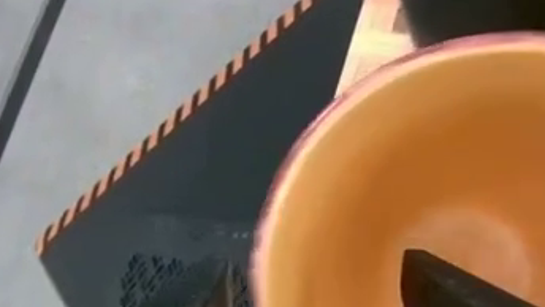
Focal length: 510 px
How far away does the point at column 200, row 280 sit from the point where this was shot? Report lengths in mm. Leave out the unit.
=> 88
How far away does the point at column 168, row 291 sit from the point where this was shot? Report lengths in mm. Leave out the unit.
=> 81
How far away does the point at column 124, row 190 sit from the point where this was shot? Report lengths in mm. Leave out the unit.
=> 1218
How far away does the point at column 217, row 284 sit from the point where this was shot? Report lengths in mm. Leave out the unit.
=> 87
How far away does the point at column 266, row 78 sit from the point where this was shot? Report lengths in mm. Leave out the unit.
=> 1159
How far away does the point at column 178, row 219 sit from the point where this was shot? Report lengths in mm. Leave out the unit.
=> 699
